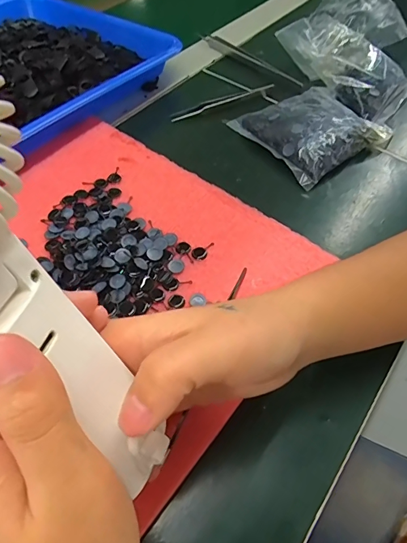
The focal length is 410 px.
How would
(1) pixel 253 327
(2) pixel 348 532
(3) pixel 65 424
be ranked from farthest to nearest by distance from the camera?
1. (2) pixel 348 532
2. (1) pixel 253 327
3. (3) pixel 65 424

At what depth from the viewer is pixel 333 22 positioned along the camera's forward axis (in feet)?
1.436

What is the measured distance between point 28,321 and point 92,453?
0.139 ft

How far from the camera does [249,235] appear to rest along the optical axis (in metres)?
0.299

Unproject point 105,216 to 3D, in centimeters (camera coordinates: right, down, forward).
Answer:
(-7.1, -3.9, 29.6)

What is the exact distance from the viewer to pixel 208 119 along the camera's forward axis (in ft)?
1.302

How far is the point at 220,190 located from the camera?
0.322 m

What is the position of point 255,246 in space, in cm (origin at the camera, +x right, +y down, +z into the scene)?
(3.7, -1.8, 29.3)

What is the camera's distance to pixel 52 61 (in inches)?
15.99

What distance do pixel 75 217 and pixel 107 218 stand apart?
25mm

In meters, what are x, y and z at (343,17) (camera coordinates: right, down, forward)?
(0.154, -0.279, 0.451)

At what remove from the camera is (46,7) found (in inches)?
19.12

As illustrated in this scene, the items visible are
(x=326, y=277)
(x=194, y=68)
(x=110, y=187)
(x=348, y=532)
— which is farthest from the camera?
(x=194, y=68)

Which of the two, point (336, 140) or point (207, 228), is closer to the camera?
point (207, 228)

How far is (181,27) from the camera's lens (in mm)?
1379

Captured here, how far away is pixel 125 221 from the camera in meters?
0.295

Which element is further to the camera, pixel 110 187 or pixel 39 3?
pixel 39 3

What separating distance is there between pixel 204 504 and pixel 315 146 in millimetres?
278

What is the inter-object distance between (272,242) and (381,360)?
10.7cm

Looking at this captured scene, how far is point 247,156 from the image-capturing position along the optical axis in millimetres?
358

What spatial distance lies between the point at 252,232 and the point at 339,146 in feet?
0.394
